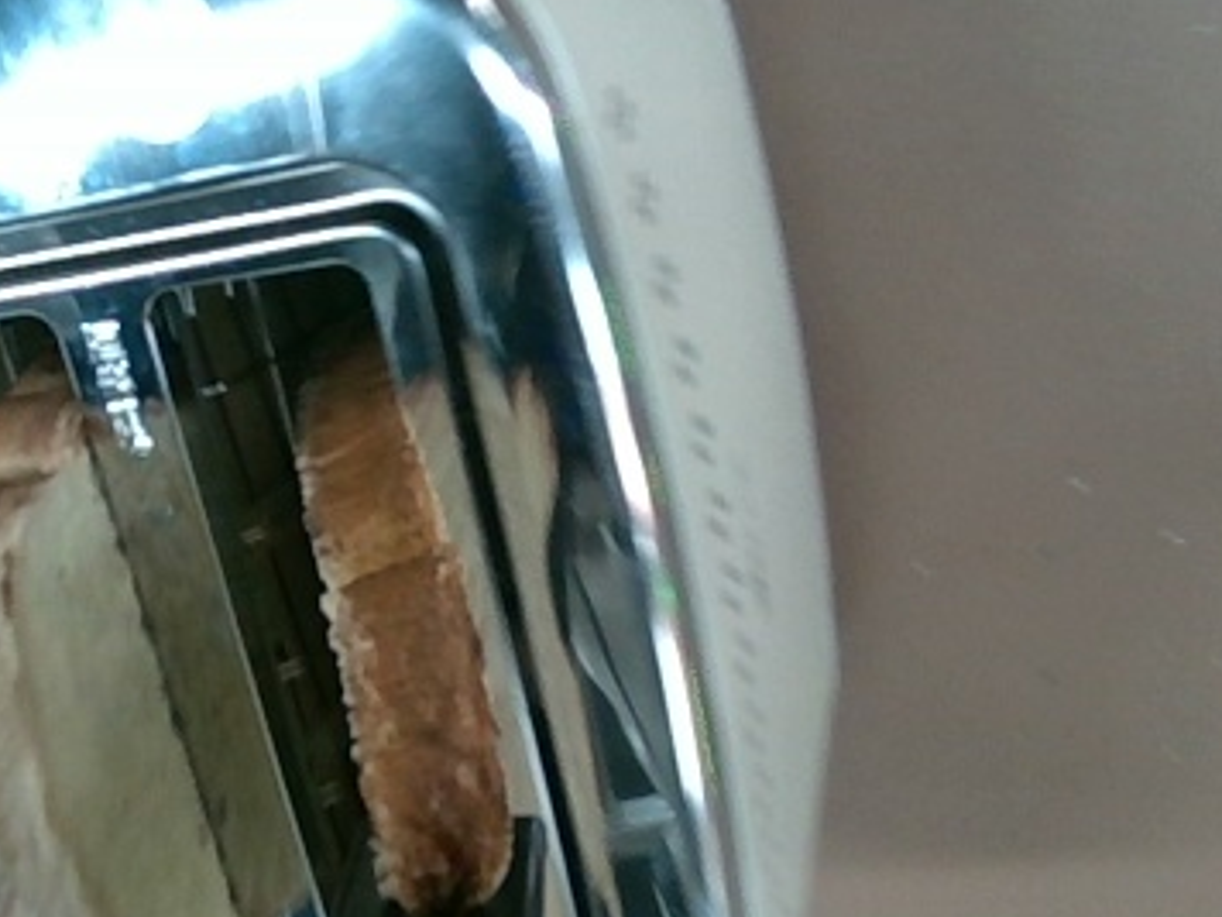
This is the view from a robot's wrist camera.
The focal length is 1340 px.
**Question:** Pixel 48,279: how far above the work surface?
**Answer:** 183 millimeters

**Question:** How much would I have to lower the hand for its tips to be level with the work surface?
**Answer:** 220 millimeters

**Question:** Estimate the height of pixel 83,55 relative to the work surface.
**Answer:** 184 millimeters

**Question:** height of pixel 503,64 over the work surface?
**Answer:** 180 millimeters

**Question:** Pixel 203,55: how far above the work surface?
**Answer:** 184 millimeters

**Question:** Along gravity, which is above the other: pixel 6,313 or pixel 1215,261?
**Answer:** pixel 6,313

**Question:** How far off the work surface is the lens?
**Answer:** 348 millimeters

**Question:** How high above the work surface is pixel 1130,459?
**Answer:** 0 millimeters

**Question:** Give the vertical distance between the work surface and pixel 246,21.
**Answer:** 184 millimeters

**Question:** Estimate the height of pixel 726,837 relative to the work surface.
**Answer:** 174 millimeters

